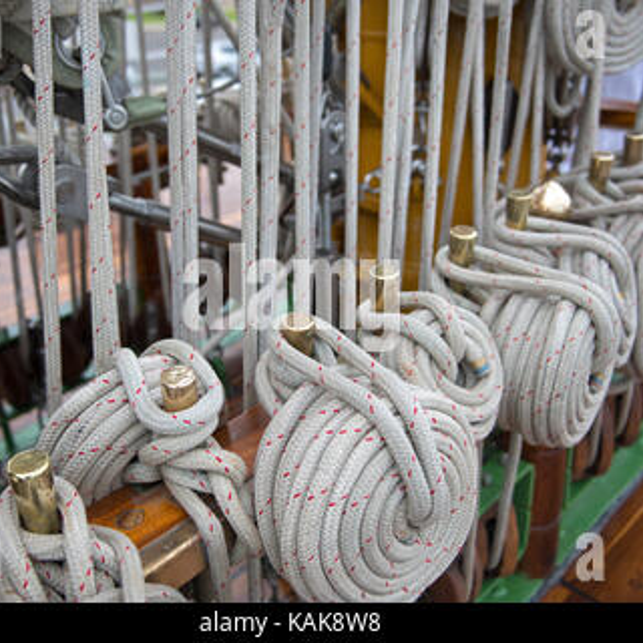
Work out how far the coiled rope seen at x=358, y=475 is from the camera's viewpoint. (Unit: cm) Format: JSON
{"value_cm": 112.0}
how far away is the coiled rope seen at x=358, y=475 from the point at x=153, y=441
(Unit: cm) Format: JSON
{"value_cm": 22.0}
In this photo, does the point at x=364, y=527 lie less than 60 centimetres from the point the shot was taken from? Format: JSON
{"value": false}
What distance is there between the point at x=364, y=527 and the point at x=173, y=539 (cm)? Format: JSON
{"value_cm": 20.1}
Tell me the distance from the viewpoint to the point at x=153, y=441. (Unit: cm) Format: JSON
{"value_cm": 115.6}
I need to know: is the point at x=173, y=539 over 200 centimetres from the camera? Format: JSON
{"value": false}
